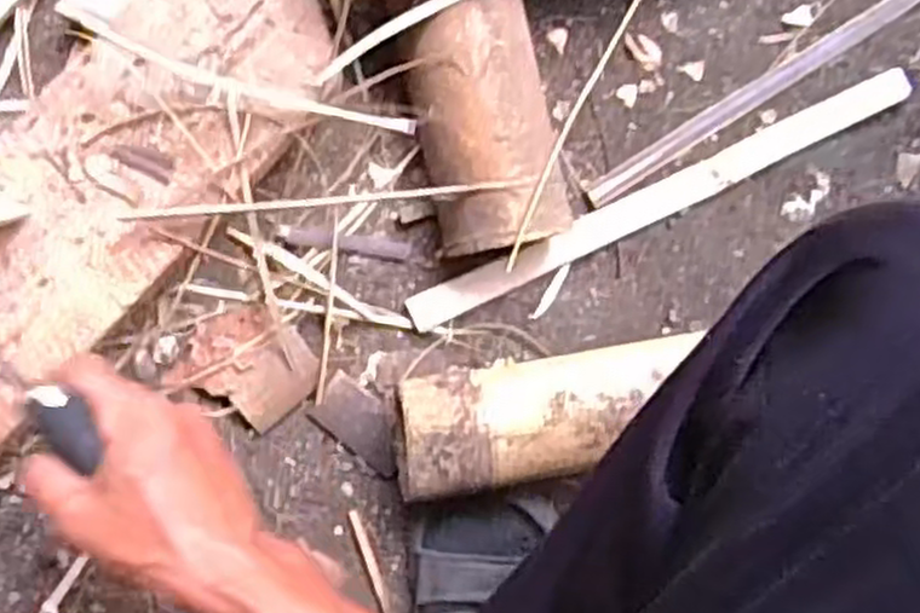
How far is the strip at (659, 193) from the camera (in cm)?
64.4
